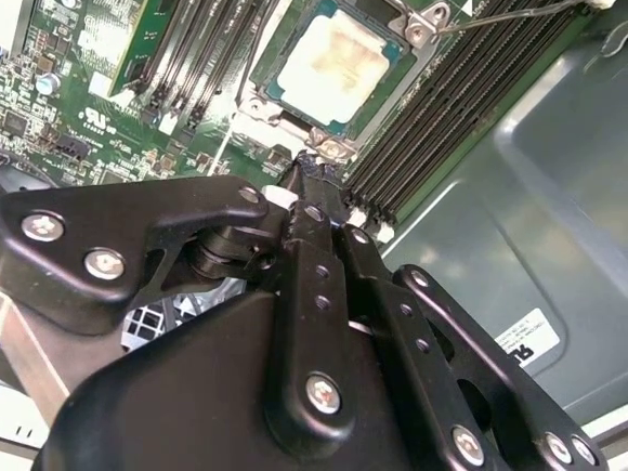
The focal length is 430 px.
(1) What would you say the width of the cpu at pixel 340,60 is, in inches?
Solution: 1.7
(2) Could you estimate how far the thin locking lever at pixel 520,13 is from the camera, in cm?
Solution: 19.3
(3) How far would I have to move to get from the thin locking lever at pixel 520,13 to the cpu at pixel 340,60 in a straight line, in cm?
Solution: 8.3
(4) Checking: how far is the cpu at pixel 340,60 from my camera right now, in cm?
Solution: 20.2
